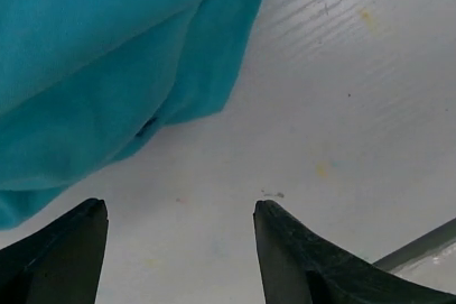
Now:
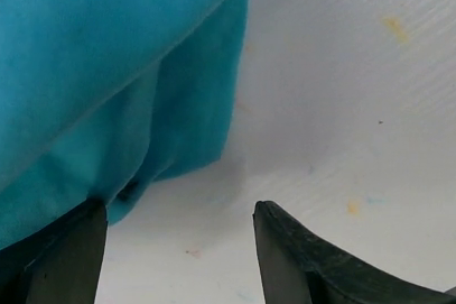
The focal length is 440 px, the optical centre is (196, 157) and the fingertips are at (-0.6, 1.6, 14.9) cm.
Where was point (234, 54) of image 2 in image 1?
[250, 19]
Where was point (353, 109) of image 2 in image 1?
[330, 81]
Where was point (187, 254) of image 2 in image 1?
[178, 202]
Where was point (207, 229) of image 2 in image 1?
[197, 179]
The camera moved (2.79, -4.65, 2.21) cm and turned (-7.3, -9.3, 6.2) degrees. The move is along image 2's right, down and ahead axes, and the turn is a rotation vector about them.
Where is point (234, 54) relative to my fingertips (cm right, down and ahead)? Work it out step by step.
In image 1: (250, 19)
Lens distortion: small
With the camera's turn undone = (250, 19) rotated by (7.3, 9.3, -6.2) degrees = (309, -61)
Parallax in y = -61 - 54 = -115 px
Pixels from centre = -61 - 157 = -218 px
Depth = (focal length * move down - pixels from centre * move ahead) / parallax = (440 * (-4.65) - (-218) * 2.21) / (-115) = (-2046 - (-481.78)) / (-115) = -1564.22 / (-115) = 13.6 cm
Right of the camera = (x - centre x) * depth / focal length = (234 - 196) * 13.6 / 440 = 1.2 cm
Down from the camera = (y - centre y) * depth / focal length = (54 - 157) * 13.6 / 440 = -3.2 cm
Offset = (right, down, depth) - fingertips = (1.2, -3.2, 13.6) - (-0.6, 1.6, 14.9) = (1.8, -4.8, -1.3) cm
Between the fingers? no
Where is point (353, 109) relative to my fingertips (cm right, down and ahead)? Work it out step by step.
In image 1: (330, 81)
Lens distortion: small
With the camera's turn undone = (330, 81) rotated by (7.3, 9.3, -6.2) degrees = (406, -5)
Parallax in y = -5 - 109 = -114 px
Pixels from centre = -5 - 157 = -162 px
Depth = (focal length * move down - pixels from centre * move ahead) / parallax = (440 * (-4.65) - (-162) * 2.21) / (-114) = (-2046 - (-358.02)) / (-114) = -1687.98 / (-114) = 14.8 cm
Right of the camera = (x - centre x) * depth / focal length = (353 - 196) * 14.8 / 440 = 5.3 cm
Down from the camera = (y - centre y) * depth / focal length = (109 - 157) * 14.8 / 440 = -1.6 cm
Offset = (right, down, depth) - fingertips = (5.3, -1.6, 14.8) - (-0.6, 1.6, 14.9) = (5.9, -3.2, -0.1) cm
Between the fingers? no
